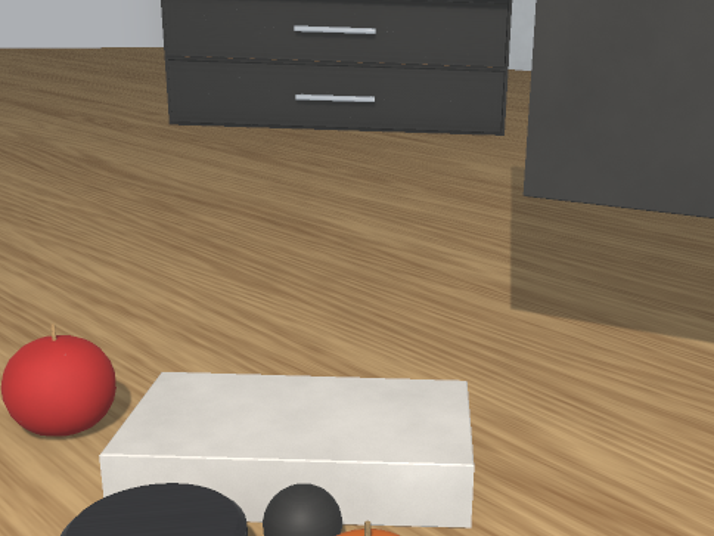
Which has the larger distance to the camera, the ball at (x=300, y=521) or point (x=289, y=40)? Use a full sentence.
Out of the ball at (x=300, y=521) and point (x=289, y=40), the one further from the camera is point (x=289, y=40).
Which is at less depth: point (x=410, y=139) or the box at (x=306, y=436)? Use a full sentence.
Looking at point (x=410, y=139) and the box at (x=306, y=436), the camera sits closer to the box at (x=306, y=436).
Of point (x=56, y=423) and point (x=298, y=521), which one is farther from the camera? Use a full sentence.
Measured from the camera, the farther of point (x=298, y=521) and point (x=56, y=423) is point (x=56, y=423).
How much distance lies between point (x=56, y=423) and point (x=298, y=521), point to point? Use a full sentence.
Going straight from point (x=56, y=423) to point (x=298, y=521) covers 8.1 inches.
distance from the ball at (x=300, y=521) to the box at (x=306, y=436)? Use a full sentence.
Measured in 3D, the distance from the ball at (x=300, y=521) to the box at (x=306, y=436) is 3.0 inches.
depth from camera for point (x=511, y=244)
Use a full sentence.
The camera sees point (x=511, y=244) at a depth of 42.1 inches.
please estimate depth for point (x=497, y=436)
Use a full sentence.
From the viewpoint of this photo, point (x=497, y=436) is 22.8 inches away.
